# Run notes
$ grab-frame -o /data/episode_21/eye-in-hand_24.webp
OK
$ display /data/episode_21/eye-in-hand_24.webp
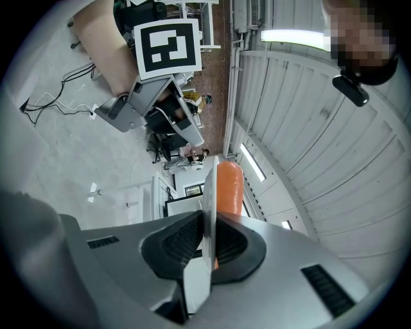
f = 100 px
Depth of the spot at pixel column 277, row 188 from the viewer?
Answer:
Approximately 210 centimetres.
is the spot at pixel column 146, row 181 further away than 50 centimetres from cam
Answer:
Yes.
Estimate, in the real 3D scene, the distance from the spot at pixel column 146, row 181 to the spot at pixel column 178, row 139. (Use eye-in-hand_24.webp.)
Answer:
Approximately 212 centimetres.
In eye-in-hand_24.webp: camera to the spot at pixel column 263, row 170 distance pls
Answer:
Approximately 251 centimetres.
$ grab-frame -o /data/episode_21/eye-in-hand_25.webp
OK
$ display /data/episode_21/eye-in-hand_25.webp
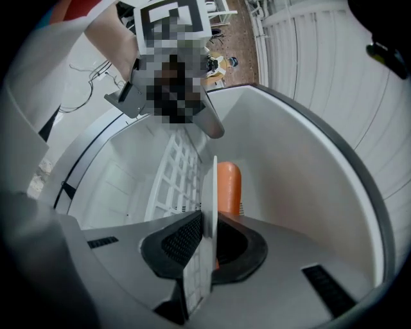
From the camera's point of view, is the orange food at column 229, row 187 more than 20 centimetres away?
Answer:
No.
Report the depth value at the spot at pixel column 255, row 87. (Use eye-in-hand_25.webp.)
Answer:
Approximately 14 centimetres.
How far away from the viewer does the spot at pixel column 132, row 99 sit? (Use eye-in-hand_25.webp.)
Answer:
Approximately 10 centimetres.
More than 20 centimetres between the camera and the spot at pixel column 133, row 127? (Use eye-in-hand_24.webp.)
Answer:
No.
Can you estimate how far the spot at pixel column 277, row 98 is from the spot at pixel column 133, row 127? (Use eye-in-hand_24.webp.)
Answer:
Approximately 231 centimetres.
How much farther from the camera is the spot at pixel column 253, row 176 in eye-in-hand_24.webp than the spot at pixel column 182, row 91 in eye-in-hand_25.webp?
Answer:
298 centimetres.
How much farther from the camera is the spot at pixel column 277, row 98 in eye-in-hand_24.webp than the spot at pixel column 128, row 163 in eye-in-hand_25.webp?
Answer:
114 centimetres.
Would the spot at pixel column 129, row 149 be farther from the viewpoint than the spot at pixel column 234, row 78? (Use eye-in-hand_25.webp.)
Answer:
No.
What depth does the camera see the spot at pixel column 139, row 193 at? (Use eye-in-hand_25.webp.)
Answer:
Approximately 31 centimetres.
